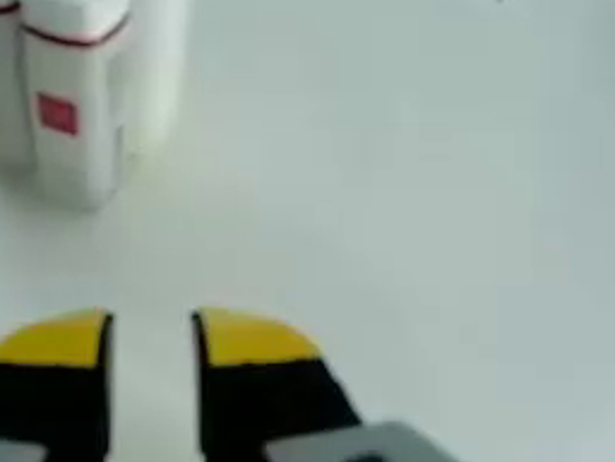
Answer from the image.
How far is the surface at (512, 347) located from the surface at (469, 56)?
Answer: approximately 225 millimeters
What distance is the surface at (512, 347) from the camera at?
Answer: approximately 204 millimeters
How far off is the surface at (383, 376) from whoever took this picture?
Answer: approximately 182 millimeters
Of the two, the surface at (498, 143) and the surface at (572, 27), which is closest to the camera?
Answer: the surface at (498, 143)
How far away from the viewer does the surface at (469, 56) sit?
Answer: approximately 346 millimeters
the depth at the surface at (419, 114)?
Answer: approximately 283 millimeters
Distance of the surface at (572, 27) relative to the surface at (419, 114)?
Answer: approximately 312 millimeters
If I'm looking through this camera, how far away is the surface at (426, 258)?
Answer: approximately 221 millimeters
